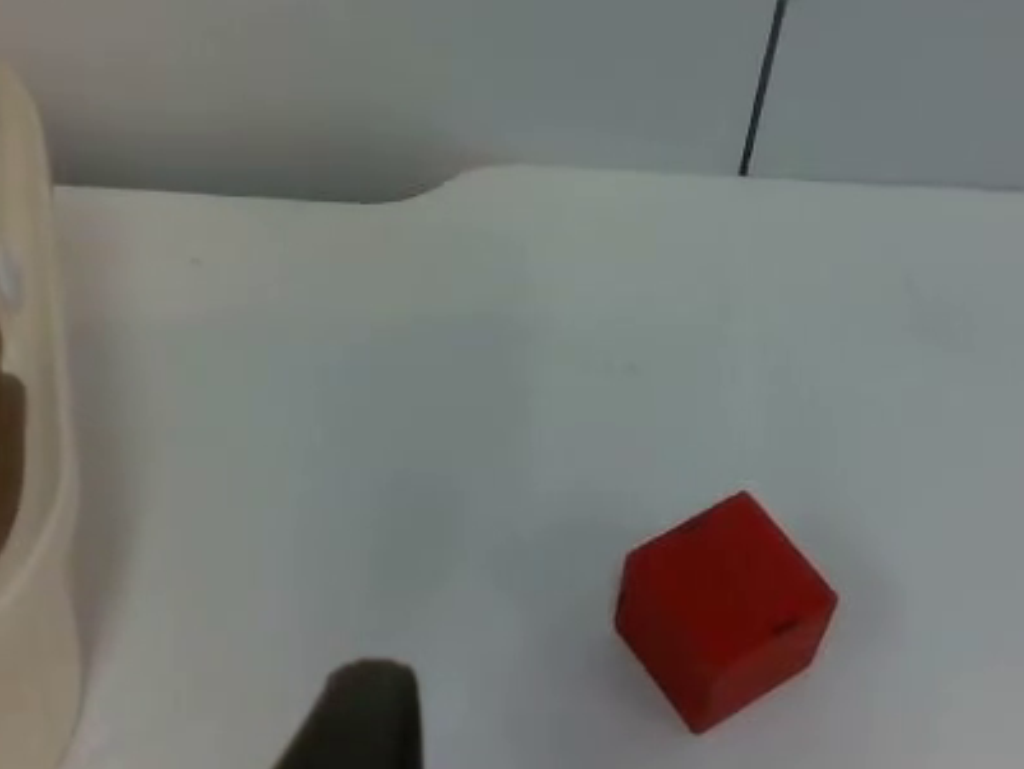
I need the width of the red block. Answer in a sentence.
I'd estimate 0.068 m.
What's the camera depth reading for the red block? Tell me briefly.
About 0.503 m.
